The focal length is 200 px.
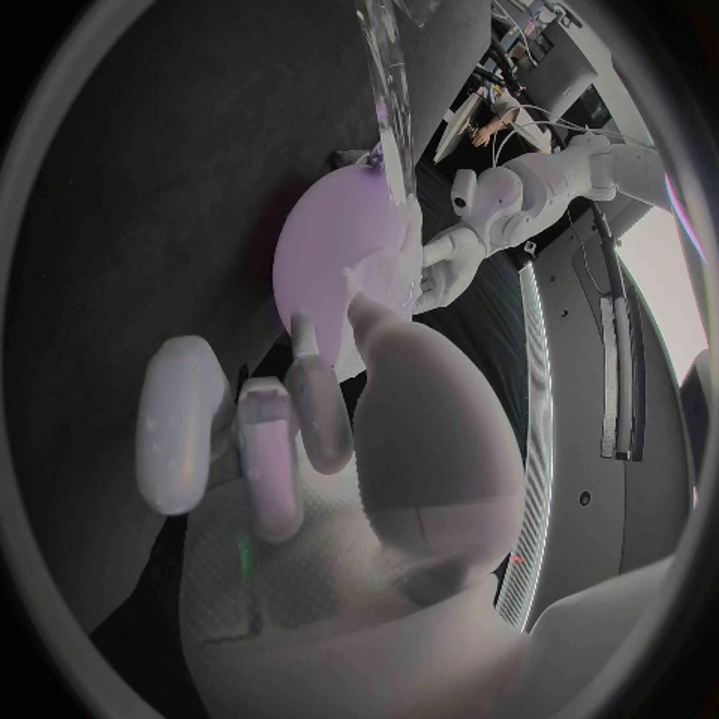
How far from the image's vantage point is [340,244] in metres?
0.136

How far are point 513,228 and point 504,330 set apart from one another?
1516 millimetres

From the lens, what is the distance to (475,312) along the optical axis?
4.105 feet

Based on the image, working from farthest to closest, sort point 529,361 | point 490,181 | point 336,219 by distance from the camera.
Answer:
point 529,361 → point 490,181 → point 336,219

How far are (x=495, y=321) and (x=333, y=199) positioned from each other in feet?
5.455

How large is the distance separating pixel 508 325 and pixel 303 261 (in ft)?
6.248

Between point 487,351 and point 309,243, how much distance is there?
1.419m

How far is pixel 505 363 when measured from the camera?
1272 mm

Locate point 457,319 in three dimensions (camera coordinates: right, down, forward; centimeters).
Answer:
(64.0, -18.6, 113.7)

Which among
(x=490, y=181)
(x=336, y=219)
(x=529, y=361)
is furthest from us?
(x=529, y=361)

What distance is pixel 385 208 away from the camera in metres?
0.135

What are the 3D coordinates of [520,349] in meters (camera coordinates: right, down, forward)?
(1.488, -0.058, 1.441)

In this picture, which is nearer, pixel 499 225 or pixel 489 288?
pixel 499 225

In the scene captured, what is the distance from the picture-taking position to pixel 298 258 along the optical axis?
14.6 cm

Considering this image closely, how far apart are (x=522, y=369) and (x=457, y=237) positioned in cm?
172.6

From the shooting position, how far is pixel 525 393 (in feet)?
4.287

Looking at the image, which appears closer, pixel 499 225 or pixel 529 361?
pixel 499 225

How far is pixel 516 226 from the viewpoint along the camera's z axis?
0.228 metres

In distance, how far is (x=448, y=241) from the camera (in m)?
0.239

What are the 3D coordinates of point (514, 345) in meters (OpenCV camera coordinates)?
(1.376, -0.086, 1.406)

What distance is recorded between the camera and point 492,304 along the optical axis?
1.398 meters

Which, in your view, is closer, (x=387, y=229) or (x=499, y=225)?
(x=387, y=229)

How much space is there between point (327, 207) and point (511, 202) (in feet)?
0.889
